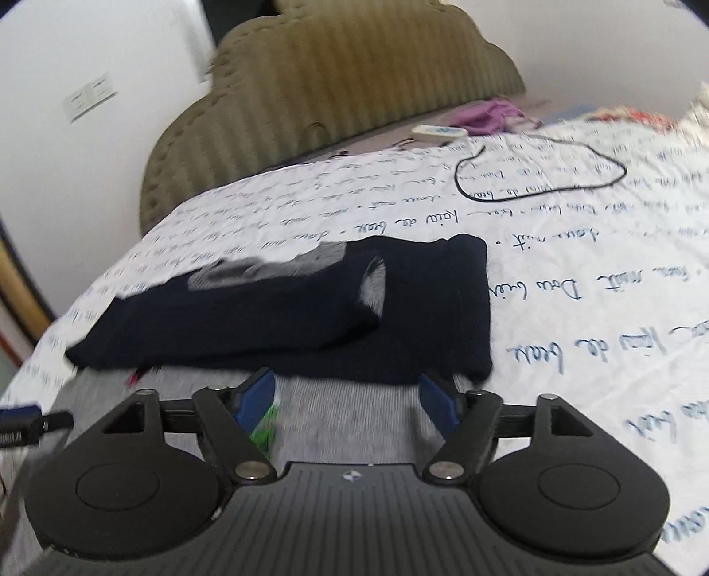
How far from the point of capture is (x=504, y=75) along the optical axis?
56.77 inches

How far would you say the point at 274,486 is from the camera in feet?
0.170

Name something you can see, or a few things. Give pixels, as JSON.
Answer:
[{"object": "pale switch plate", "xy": [91, 100]}]

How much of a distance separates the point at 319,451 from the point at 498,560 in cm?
14.8

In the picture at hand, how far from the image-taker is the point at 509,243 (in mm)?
280

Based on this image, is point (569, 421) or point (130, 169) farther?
point (130, 169)

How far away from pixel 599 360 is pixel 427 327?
0.396 feet

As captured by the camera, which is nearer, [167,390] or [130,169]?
[167,390]

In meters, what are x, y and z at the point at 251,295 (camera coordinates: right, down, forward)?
(-0.092, -0.001, 0.297)

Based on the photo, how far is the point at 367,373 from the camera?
0.205 meters

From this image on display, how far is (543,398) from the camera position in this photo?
8.4 centimetres

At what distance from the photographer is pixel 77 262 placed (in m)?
0.816

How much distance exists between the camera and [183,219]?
0.673 m

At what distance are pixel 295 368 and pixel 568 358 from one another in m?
0.181

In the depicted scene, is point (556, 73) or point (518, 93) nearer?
point (556, 73)

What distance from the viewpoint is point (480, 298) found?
220 mm

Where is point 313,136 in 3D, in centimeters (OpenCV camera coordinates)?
(-13.0, -56.5, 106.6)

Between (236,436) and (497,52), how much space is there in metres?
2.100
